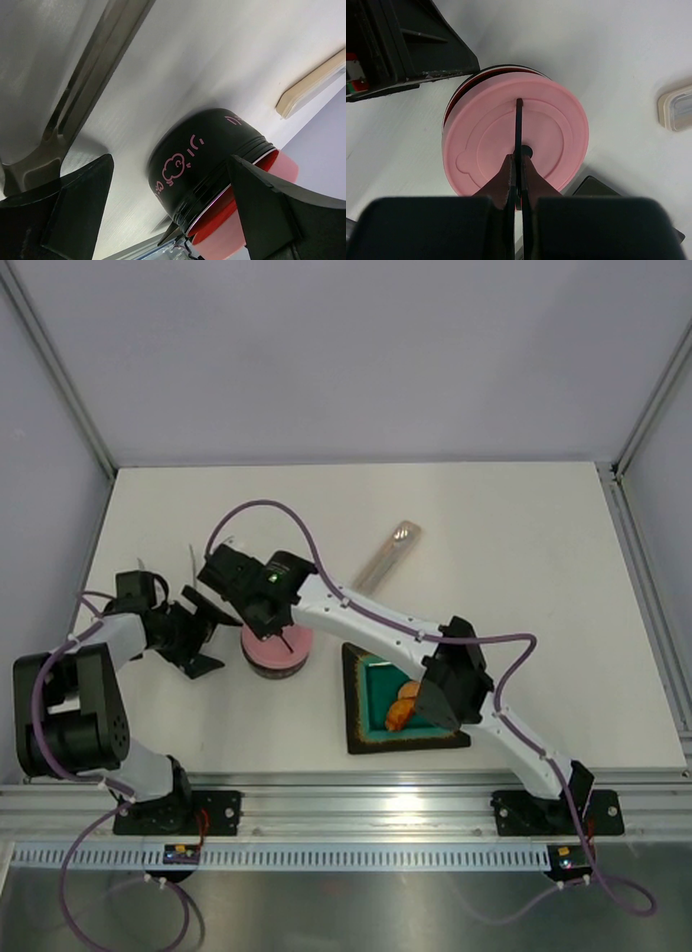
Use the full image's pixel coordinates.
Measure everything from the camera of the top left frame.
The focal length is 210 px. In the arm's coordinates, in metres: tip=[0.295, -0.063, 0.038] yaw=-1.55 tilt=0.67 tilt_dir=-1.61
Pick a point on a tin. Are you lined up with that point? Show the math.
Tin: pixel (310, 83)
Spot straight below the gripper: (146, 131)
Offset right in the picture ≈ 0.280 m
Offset up in the picture ≈ -0.075 m, ignoring height (the point only appears above the landing spot because of the viewpoint)
Picture right, in the arm's axes = (cos(yaw), sin(yaw)) = (cos(-1.55), sin(-1.55)) = (0.021, -1.000)
Picture up, in the arm's axes = (-sin(yaw), cos(yaw)) = (1.000, 0.021)
Move = offset right × picture right + offset up × picture up = 0.280 × (0.021, -1.000) + (-0.075) × (1.000, 0.021) = (-0.069, -0.282) m
Target = tip + move = (0.295, -0.063) + (-0.069, -0.282) = (0.226, -0.345) m
Distance to move = √((-0.069)² + (-0.282)²) = 0.290 m
Lined up (within 0.02 m)? 0.290 ≥ 0.02, so no
